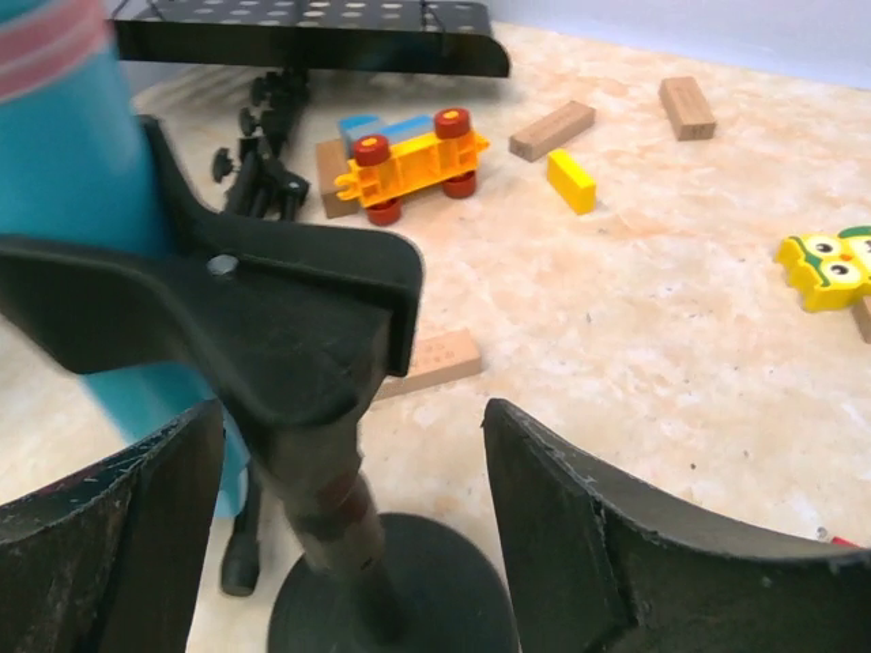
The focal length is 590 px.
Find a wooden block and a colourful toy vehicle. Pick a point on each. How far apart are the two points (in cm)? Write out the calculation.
Wooden block: pixel (549, 135), depth: about 47.3 cm
Colourful toy vehicle: pixel (428, 157), depth: about 43.5 cm
Difference in the image plane: about 10.6 cm
Depth difference = 47.3 - 43.5 = 3.8 cm
Total distance = sqrt(difference in the image plane^2 + depth difference^2) = sqrt(10.6^2 + 3.8^2) = 11.3 cm
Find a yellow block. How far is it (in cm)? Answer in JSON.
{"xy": [568, 177], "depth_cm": 42.5}
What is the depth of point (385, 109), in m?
0.57
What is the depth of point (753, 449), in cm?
29.2
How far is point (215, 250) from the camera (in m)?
0.10
